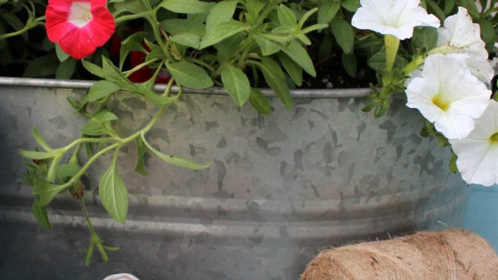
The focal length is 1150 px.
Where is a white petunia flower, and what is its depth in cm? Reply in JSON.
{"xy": [392, 12], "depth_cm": 70.4}
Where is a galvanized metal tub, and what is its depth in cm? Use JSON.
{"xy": [210, 208], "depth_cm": 75.3}
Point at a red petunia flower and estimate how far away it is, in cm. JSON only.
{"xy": [79, 15], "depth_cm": 70.3}
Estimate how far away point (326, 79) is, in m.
0.812
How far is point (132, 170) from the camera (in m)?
0.750
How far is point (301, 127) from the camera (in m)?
0.733
